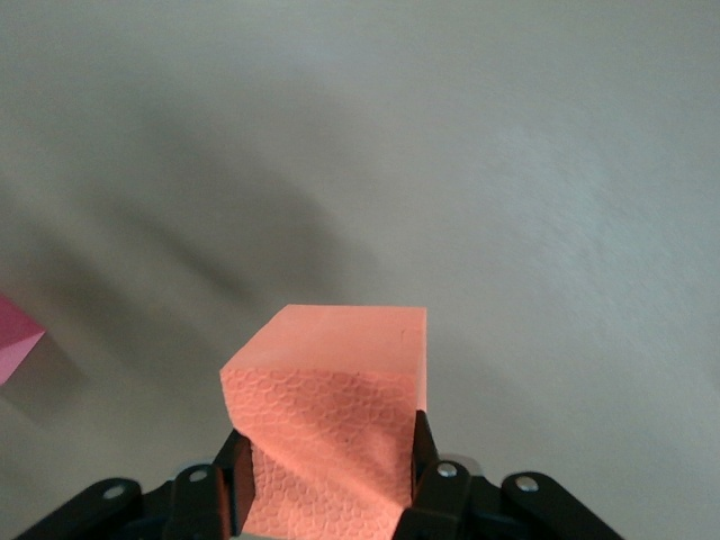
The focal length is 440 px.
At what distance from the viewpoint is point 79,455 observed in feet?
1.138

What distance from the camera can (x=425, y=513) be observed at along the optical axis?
90mm

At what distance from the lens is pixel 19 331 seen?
1.013 feet

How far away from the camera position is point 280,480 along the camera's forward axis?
0.133m

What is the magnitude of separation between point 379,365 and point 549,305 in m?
0.187

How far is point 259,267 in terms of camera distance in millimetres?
289

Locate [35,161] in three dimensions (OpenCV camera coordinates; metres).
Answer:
(-0.217, -0.073, 0.286)

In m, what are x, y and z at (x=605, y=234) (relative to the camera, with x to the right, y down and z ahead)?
(0.148, -0.023, 0.262)

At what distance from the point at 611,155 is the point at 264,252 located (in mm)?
218

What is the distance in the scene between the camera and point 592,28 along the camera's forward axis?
0.235 metres

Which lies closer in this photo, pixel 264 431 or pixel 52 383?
pixel 264 431

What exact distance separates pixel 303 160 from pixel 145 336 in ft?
0.565

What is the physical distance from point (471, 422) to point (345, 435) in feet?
0.666

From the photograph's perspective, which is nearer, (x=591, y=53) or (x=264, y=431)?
(x=264, y=431)

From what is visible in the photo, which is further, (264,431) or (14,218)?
(14,218)

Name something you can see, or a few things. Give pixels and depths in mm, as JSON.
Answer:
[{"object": "orange block", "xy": [332, 394], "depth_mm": 126}]

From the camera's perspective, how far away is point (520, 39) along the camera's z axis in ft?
0.786

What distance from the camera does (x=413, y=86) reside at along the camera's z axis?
9.89 inches
